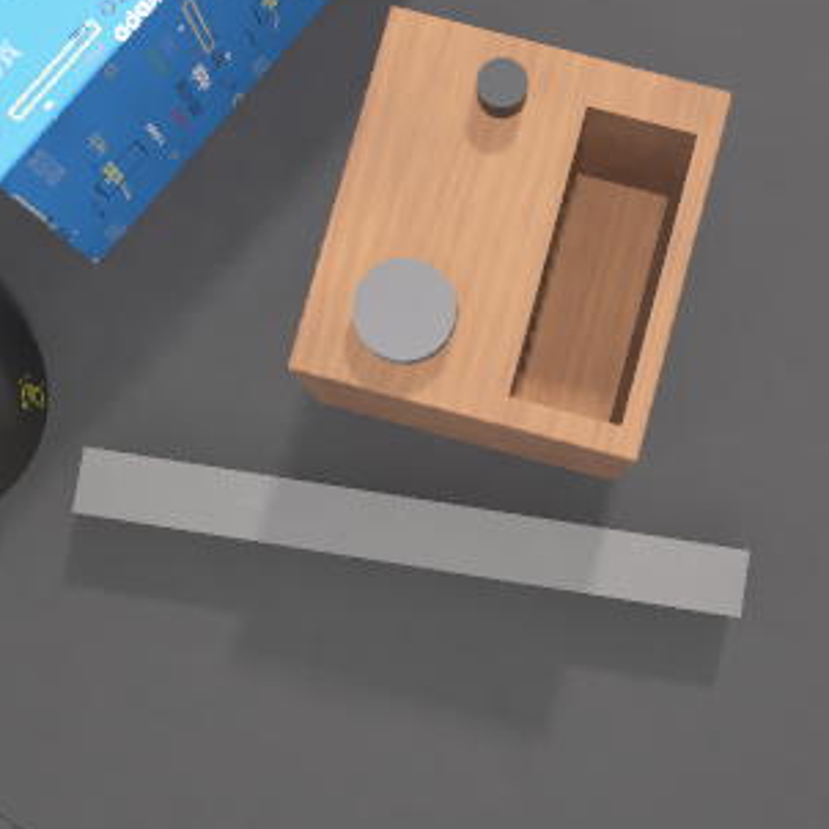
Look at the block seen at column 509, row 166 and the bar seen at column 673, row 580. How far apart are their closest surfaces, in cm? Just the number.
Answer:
1.7
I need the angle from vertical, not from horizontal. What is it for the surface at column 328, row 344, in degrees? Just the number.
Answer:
90
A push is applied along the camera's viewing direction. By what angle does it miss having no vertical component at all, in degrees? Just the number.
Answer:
82
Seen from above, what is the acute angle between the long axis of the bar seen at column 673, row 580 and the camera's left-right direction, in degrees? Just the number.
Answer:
9
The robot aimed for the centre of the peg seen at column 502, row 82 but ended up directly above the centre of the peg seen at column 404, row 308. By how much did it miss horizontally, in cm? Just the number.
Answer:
6.9
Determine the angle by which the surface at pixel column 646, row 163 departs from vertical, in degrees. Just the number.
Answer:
0
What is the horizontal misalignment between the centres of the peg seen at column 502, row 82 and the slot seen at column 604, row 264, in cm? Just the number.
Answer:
5.7
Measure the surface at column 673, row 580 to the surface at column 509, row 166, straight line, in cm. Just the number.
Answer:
13.9
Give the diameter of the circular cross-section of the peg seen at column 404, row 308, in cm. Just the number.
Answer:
2.9
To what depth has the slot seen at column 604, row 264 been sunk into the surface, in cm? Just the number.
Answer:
6.2
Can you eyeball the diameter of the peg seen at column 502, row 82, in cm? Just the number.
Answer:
1.4
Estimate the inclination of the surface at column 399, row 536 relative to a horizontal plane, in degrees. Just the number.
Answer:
0
